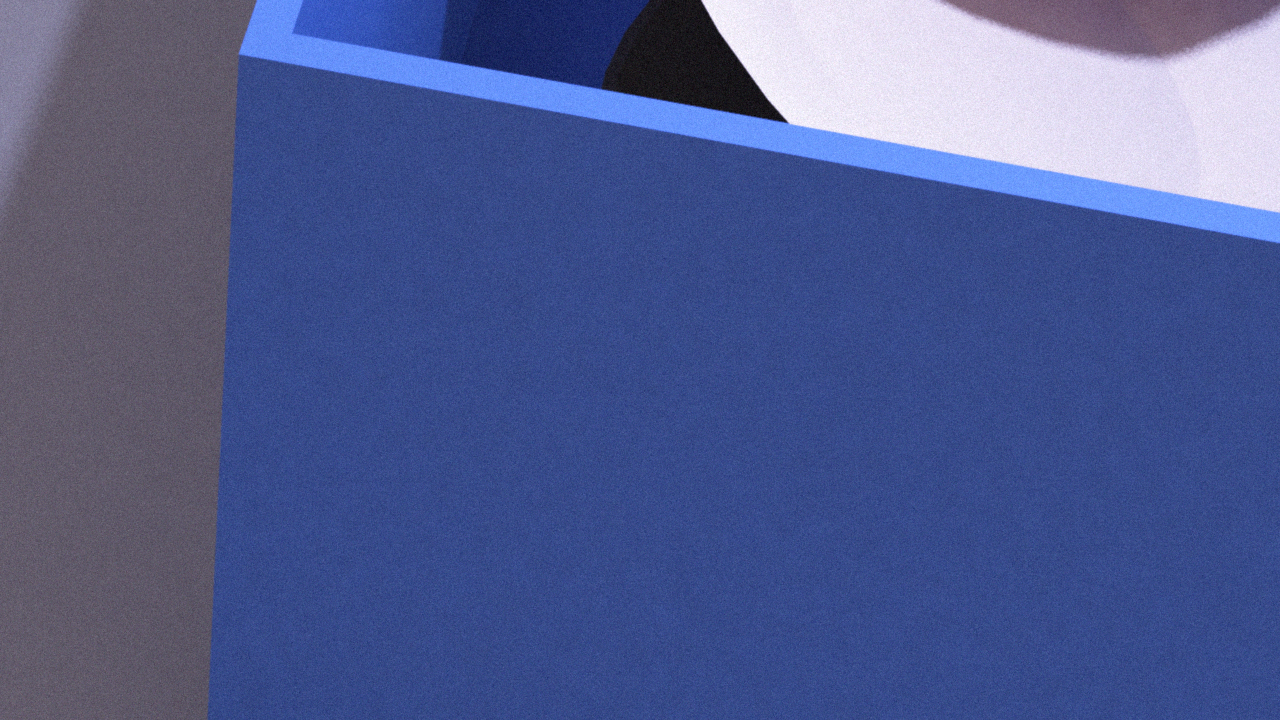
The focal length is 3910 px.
Input: So how far is the surface at x=770, y=153 from the surface at x=565, y=669?
Output: around 13.7 cm
Input: Estimate how far from the lens the surface at x=1106, y=554 is.
Output: around 68.3 cm
Input: Estimate the camera's range to the surface at x=987, y=122.
Output: around 79.6 cm
Input: In this picture, how far from the camera is the surface at x=565, y=669?
Output: around 72.6 cm
Input: camera to the surface at x=770, y=153 distance pls
Output: around 63.0 cm
Input: Give the depth of the surface at x=231, y=562 relative to the camera.
Output: around 71.9 cm
Input: From the camera, how far is the surface at x=383, y=443?
Output: around 69.1 cm
